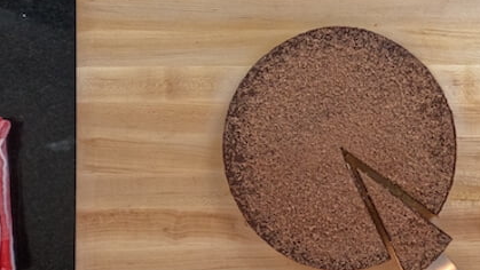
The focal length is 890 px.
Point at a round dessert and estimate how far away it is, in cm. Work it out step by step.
Pixel: (317, 134)
Edge pixels: (327, 29), (349, 269)
Size in the image = sqrt((349 - 327)**2 + (269 - 29)**2) = 241 px
Actual size ~ 23.5 cm
Distance from the camera = focal length * actual size / size in the image = 890 * 23.5 / 241 = 86.8 cm
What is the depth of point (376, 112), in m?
0.865
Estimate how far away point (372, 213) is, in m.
0.868
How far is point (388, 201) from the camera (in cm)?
86.3
